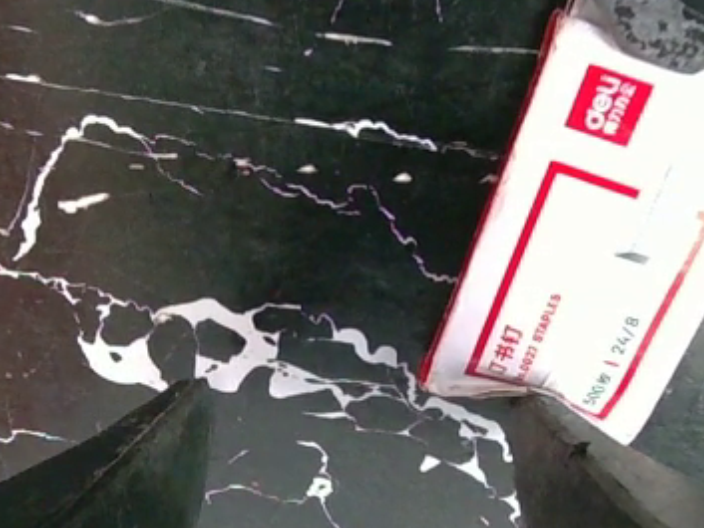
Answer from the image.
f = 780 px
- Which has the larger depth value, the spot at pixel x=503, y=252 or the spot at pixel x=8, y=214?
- The spot at pixel x=8, y=214.
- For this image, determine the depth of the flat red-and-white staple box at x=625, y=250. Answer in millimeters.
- 123 mm.
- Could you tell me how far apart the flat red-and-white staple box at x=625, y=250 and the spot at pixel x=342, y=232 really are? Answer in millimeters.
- 50 mm.
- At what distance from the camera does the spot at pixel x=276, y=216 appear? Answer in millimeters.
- 145 mm.
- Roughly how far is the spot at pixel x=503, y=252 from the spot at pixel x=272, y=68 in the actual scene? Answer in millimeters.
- 50 mm.
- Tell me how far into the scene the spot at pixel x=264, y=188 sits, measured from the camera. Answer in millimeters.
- 143 mm.
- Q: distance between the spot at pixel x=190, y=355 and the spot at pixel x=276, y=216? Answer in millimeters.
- 38 mm.
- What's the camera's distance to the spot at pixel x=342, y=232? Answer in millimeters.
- 144 mm.
